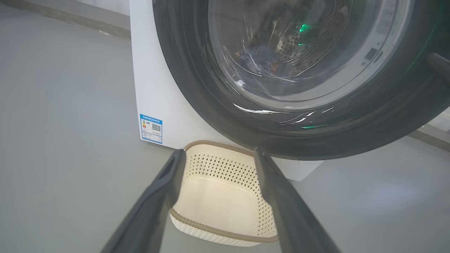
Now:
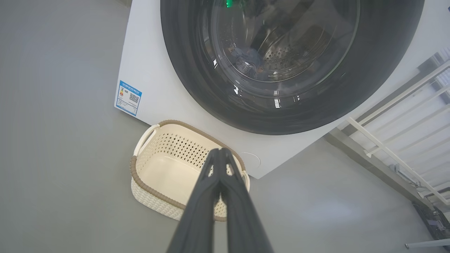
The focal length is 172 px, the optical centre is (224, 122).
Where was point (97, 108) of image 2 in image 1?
[126, 144]
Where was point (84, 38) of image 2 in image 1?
[102, 81]
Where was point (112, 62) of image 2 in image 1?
[130, 96]
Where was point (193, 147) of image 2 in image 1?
[223, 163]
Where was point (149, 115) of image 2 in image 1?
[174, 141]
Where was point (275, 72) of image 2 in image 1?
[292, 62]
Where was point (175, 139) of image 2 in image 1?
[204, 158]
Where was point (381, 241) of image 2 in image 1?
out of view
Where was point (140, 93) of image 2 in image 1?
[160, 121]
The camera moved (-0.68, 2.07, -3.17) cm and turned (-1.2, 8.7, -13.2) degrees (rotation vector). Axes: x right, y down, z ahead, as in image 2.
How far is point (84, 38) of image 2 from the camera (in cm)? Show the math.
In image 1: (102, 81)
Lens distortion: too large to triangulate
Depth by eye ≈ 66.7 cm
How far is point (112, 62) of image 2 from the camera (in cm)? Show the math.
In image 1: (130, 96)
Lens distortion: small
Without the rotation = (130, 96) rotated by (1.2, -8.7, 13.2) degrees = (103, 63)
Shift in x = 103 - 112 = -9 px, too small to triangulate
Depth by eye ≈ 67.4 cm
